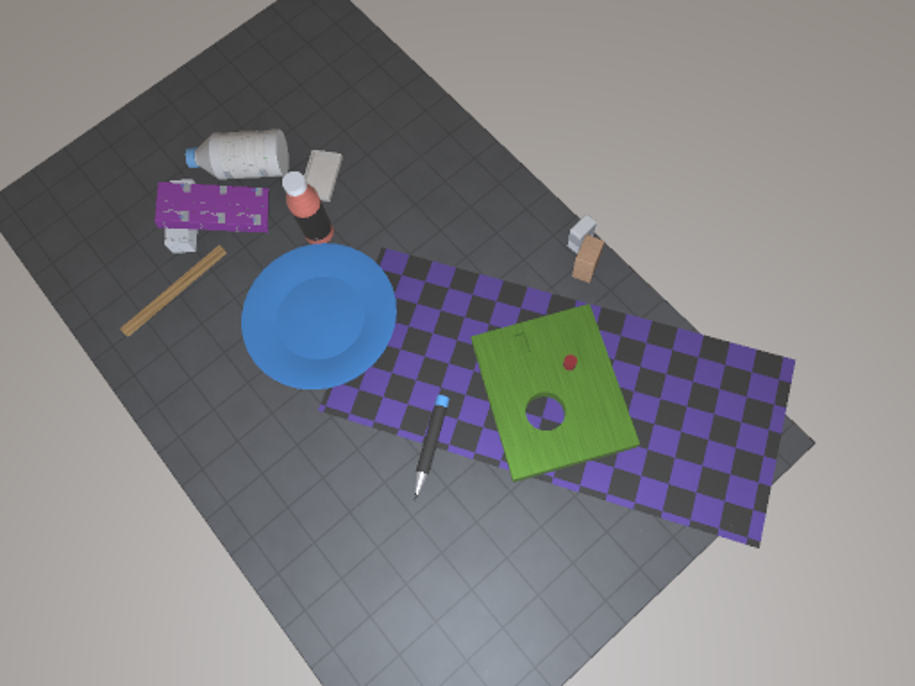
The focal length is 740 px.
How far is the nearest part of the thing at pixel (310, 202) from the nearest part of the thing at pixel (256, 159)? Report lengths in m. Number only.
0.077

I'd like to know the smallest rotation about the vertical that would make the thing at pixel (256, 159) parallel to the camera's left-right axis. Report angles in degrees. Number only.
2

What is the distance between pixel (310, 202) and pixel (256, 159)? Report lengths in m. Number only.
0.153

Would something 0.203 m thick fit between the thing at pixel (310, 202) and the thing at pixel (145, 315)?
no

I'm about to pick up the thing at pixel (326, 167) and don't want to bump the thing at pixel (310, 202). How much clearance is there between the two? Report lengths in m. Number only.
0.030

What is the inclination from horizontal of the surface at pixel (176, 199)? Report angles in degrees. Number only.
15

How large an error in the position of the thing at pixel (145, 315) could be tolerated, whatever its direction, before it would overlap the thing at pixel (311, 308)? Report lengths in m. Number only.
0.075

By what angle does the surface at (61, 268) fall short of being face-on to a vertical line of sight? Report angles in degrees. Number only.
0

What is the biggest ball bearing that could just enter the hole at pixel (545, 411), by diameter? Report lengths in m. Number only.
0.053

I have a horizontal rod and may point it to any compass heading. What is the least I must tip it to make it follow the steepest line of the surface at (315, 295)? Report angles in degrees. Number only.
0

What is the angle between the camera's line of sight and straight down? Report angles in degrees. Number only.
19

